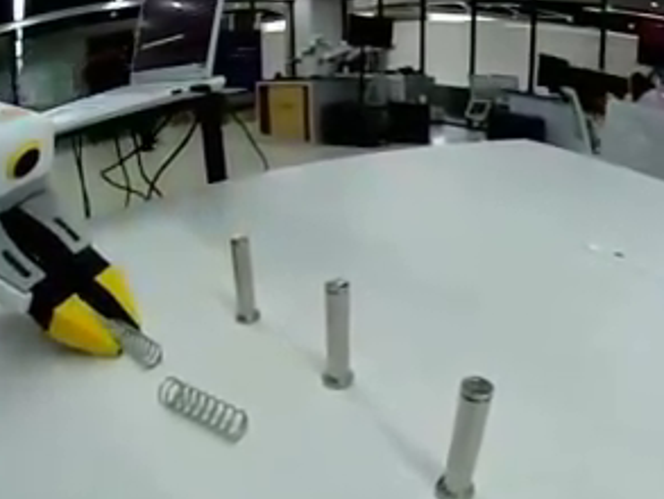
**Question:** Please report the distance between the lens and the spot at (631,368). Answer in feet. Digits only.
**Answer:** 0.8

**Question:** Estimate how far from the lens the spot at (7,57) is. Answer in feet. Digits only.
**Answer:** 14.7

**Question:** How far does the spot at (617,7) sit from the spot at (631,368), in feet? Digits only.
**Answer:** 19.2

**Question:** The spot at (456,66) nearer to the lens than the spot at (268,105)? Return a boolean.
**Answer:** false

